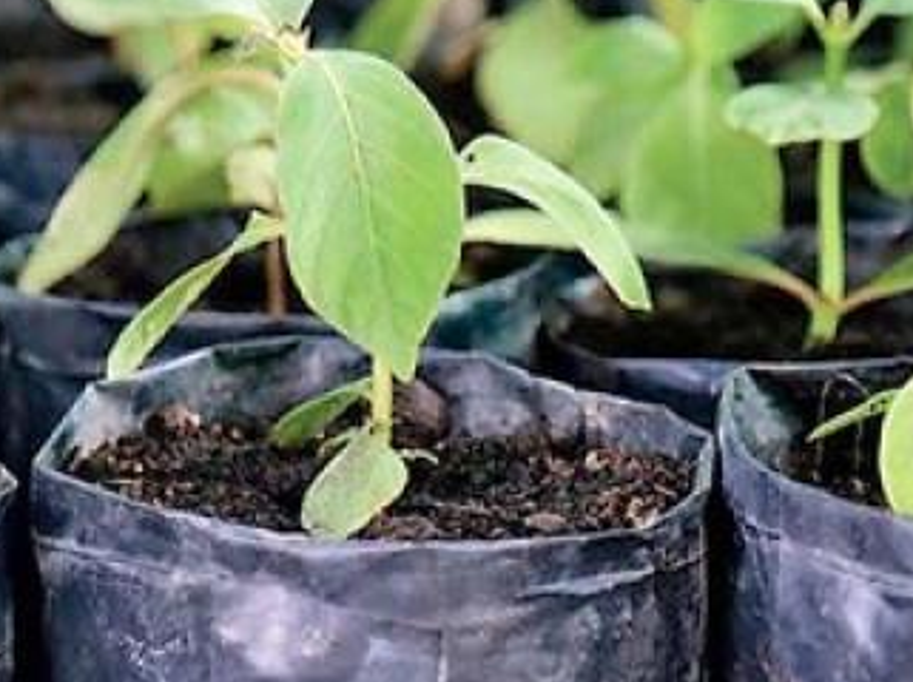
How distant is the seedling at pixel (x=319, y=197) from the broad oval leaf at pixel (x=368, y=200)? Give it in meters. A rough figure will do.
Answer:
0.01 m
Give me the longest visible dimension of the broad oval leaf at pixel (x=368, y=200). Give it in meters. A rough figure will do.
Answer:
0.06 m
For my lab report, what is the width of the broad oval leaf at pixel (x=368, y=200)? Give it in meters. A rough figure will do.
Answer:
0.03 m
